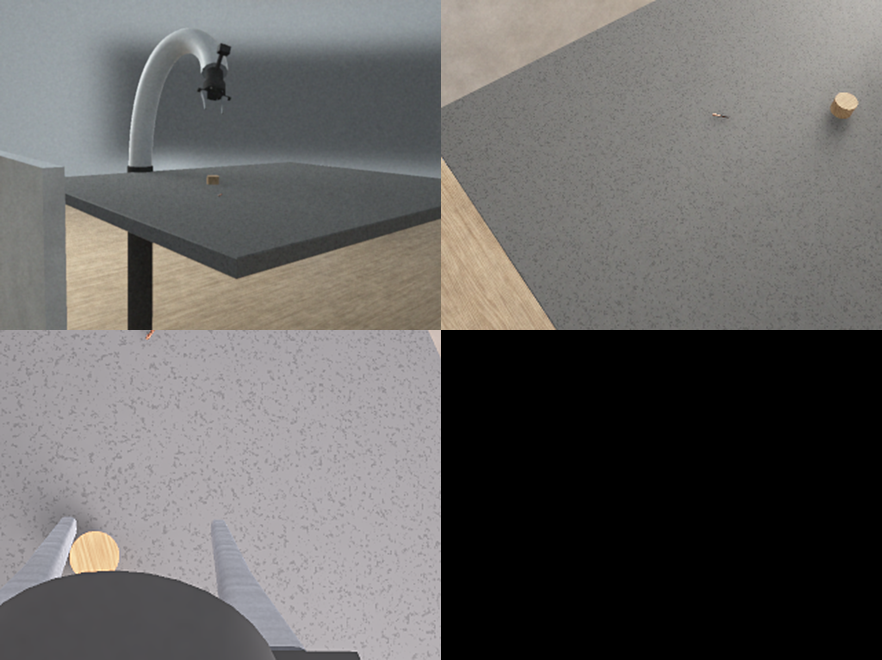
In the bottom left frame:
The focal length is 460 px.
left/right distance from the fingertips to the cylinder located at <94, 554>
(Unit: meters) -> Left by 0.048 m
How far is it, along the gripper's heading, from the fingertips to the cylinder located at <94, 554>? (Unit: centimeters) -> About 13.8 cm
